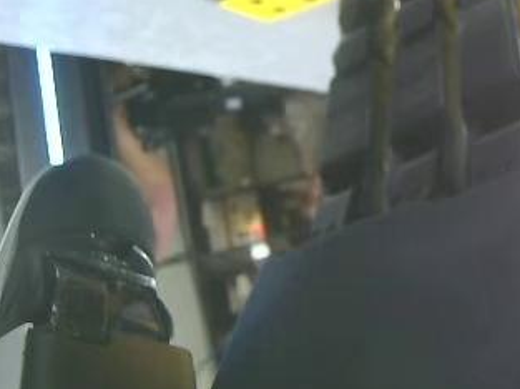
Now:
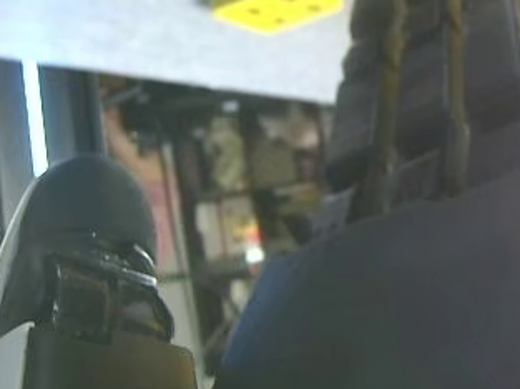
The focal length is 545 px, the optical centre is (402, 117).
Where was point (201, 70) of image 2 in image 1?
[207, 58]
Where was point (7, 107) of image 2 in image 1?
[24, 97]
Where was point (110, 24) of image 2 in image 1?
[126, 14]
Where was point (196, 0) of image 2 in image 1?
out of view
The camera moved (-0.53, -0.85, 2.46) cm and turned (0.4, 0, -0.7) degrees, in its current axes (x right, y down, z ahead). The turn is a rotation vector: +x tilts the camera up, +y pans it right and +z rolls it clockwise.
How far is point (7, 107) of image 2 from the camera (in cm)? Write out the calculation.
In image 1: (24, 97)
Lens distortion: small
Corrected for the turn = (24, 97) rotated by (-0.4, 0, 0.7) degrees = (24, 96)
Shift in x = 24 − 7 = 17 px
Pixels from centre = 24 − 402 = -378 px
Depth = (focal length × move right − pixels from centre × move ahead) ÷ shift = (545 × (-0.53) − (-378) × 2.46) ÷ 17 = (-288.85 − (-929.88)) ÷ 17 = 641.03 ÷ 17 = 37.7 cm
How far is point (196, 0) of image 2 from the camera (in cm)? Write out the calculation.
In image 1: out of view, so can't triangulate
Depth by eye ≈ 22.2 cm
